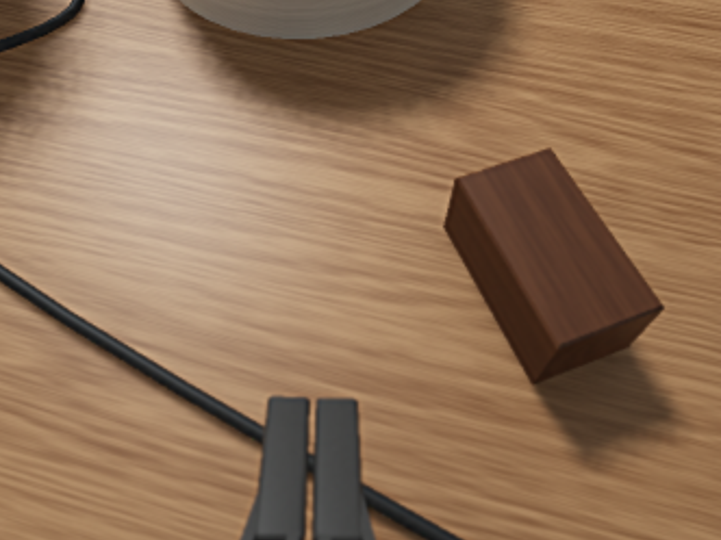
Guess how far the block at <548, 265> is from the lens.
Options: 15.0cm | 70.8cm | 32.6cm
15.0cm
Does the spot at <374, 246> appear closer to the camera than the spot at <16, 419> in this picture?
Options: No | Yes
No
Is it the case that the spot at <624, 298> is closer to the camera than the spot at <176, 24>?
Options: No | Yes
Yes
Camera-to-spot at <96, 142> range?
Options: 19.2cm | 40.5cm
19.2cm
Please tell me the depth of the spot at <72, 304> as seen from the camera.
Options: 9.8cm | 16.7cm
16.7cm
